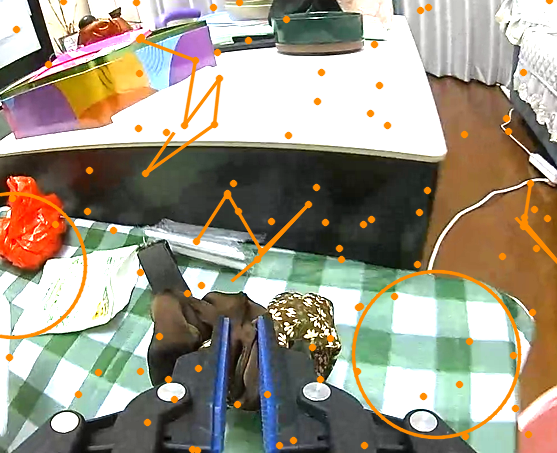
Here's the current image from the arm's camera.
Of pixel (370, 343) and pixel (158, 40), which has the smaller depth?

pixel (370, 343)

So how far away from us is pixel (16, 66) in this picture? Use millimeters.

~1103 mm

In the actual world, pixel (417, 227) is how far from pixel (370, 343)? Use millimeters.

~87 mm

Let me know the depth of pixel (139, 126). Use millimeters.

~296 mm

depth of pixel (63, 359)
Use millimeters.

~215 mm

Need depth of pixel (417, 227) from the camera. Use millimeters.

~234 mm

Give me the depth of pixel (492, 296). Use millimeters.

~225 mm

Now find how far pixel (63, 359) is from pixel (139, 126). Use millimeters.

~217 mm

